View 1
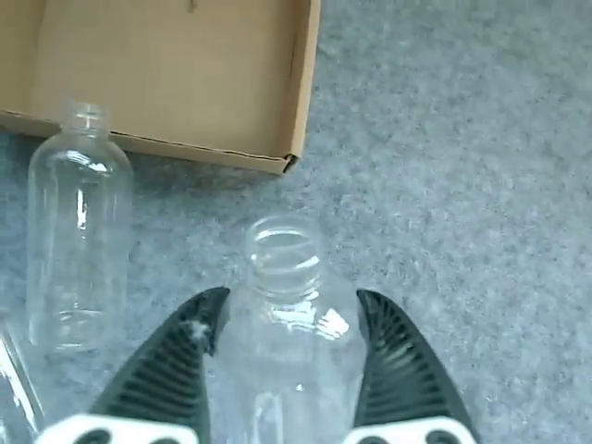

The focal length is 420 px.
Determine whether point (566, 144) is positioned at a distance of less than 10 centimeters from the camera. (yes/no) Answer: no
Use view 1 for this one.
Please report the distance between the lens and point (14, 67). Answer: 21 centimeters
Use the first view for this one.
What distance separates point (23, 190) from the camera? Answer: 22 centimeters
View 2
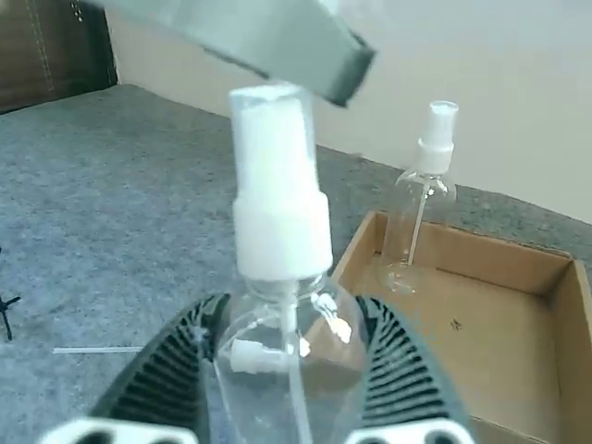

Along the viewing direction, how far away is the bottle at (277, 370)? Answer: 10 centimeters
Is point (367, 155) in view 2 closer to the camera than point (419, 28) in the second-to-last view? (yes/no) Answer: no
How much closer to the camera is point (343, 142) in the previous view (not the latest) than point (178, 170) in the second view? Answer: 21 centimeters
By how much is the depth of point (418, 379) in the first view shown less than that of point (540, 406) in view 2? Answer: 15 centimeters
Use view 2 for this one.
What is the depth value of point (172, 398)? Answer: 9 centimeters
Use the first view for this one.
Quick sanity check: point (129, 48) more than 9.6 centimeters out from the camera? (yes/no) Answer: yes
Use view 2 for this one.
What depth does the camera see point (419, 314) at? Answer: 30 centimeters
